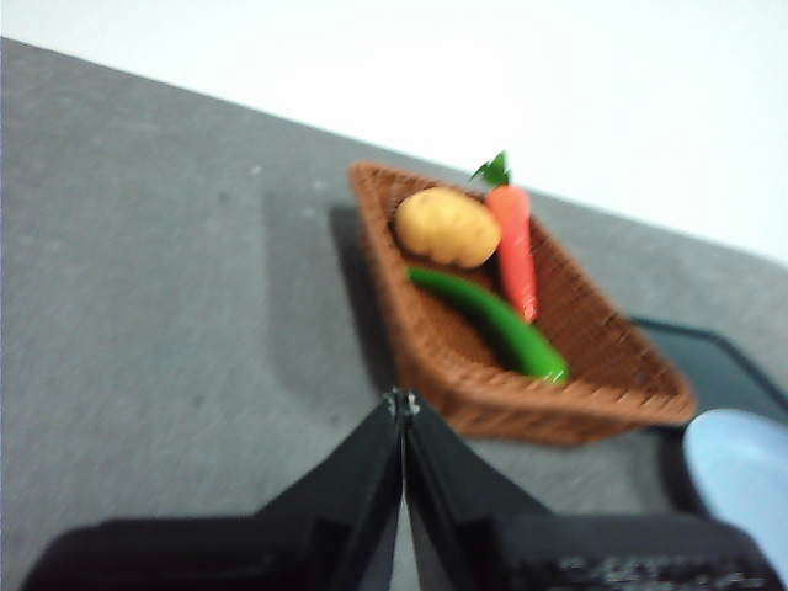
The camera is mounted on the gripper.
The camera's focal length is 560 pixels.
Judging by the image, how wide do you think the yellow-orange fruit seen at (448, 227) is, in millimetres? 91 mm
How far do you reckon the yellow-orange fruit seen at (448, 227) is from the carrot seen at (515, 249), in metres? 0.066 m
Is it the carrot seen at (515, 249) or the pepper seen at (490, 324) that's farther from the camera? the carrot
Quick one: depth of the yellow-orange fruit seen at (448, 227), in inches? 17.9 in
